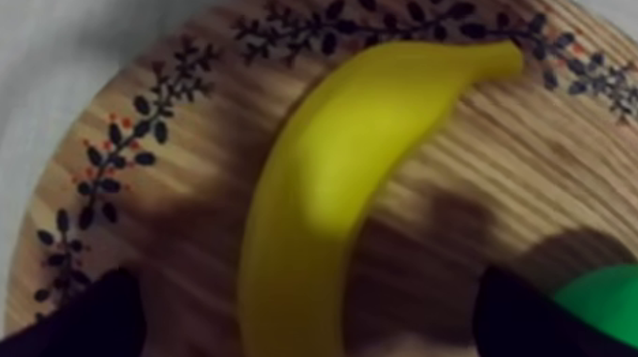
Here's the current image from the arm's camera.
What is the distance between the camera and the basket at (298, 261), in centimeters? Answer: I can't find the basket in this picture.
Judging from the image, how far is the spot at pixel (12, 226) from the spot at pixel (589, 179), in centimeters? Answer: ~21 centimeters
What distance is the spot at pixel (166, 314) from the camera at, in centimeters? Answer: ~18 centimeters
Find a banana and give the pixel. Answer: (321, 202)
